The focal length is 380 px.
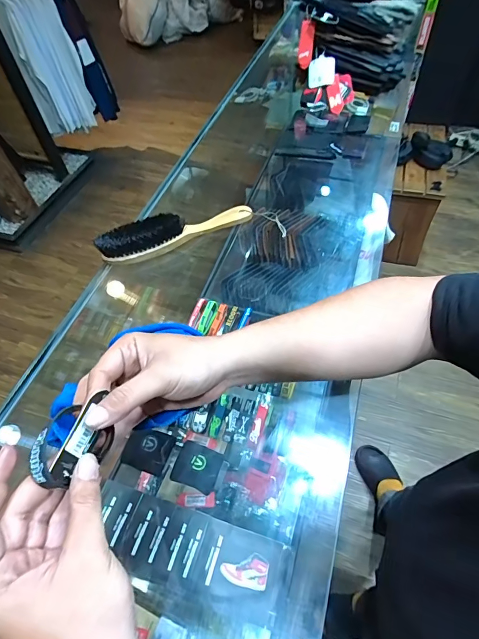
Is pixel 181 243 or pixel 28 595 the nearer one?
pixel 28 595

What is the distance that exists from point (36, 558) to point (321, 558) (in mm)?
1384

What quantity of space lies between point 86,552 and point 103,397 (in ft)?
0.366

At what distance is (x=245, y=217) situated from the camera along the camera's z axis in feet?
1.997

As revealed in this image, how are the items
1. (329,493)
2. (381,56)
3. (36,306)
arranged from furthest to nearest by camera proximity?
1. (36,306)
2. (329,493)
3. (381,56)

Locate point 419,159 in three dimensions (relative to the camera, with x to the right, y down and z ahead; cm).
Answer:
(91.3, -81.1, 190.7)

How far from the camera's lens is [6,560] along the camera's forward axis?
0.245 metres

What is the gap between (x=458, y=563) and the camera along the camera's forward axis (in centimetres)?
32.7

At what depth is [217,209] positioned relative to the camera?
2678 millimetres

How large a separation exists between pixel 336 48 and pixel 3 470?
96.4 cm

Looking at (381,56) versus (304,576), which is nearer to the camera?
(381,56)

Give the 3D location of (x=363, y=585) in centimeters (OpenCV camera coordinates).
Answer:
(44.4, 94.8, 134.3)

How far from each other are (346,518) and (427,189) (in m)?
1.549

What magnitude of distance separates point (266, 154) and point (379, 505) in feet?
4.816

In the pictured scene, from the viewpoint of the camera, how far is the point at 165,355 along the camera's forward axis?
34.4cm

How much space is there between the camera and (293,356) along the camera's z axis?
38.8 cm

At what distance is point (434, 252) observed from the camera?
2380 mm

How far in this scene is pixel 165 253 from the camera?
1.932ft

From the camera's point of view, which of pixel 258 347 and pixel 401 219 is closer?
pixel 258 347

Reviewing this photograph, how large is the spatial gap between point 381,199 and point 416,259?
2.596 feet

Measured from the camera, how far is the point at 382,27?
802 mm

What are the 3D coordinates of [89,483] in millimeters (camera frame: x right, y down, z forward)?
(-114, 125, 286)

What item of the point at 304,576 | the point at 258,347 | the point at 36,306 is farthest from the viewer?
the point at 36,306
